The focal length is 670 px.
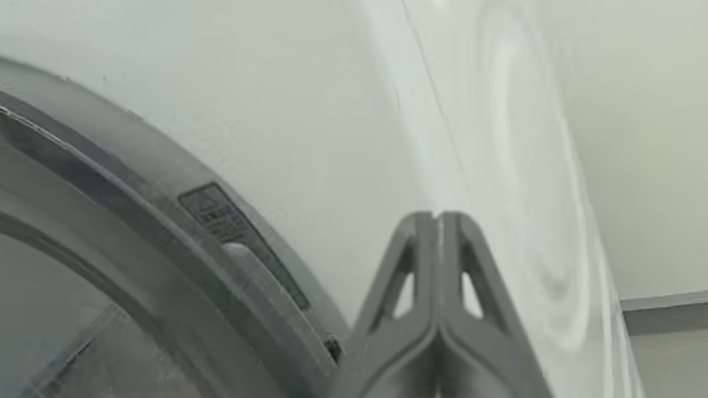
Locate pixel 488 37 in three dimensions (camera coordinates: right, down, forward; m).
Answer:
(0.079, -0.097, 0.389)

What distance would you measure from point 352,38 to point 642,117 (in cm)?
63.7

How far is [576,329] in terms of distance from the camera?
473 mm

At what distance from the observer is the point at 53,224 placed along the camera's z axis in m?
0.297

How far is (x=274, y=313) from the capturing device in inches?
10.77

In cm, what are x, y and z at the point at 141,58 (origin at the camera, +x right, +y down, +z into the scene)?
(-8.2, -5.5, 26.5)

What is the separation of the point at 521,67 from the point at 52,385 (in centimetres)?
41.2

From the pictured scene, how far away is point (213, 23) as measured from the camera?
9.82 inches

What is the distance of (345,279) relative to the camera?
0.284 metres

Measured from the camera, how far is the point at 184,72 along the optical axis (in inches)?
10.31

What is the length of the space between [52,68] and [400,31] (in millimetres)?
147

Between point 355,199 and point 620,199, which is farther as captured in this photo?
point 620,199

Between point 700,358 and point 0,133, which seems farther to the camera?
point 700,358

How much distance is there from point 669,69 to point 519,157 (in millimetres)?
436

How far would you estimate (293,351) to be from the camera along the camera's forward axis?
0.276m

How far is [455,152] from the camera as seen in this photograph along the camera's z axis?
0.287m

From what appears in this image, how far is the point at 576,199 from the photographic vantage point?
578 mm

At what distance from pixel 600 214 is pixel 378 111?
0.685 metres

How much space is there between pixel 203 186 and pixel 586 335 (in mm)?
350

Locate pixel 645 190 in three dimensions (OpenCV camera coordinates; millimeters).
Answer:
(366, -12, 817)
